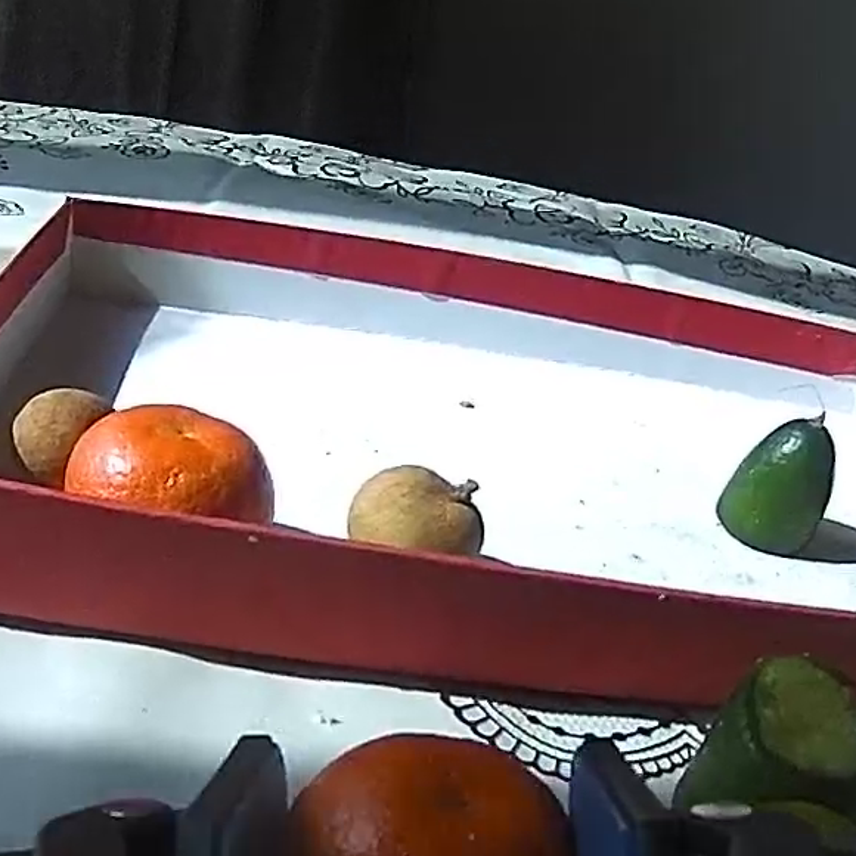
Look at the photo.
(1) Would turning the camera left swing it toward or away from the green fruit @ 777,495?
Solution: away from
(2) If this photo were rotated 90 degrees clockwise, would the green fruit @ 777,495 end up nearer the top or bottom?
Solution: bottom
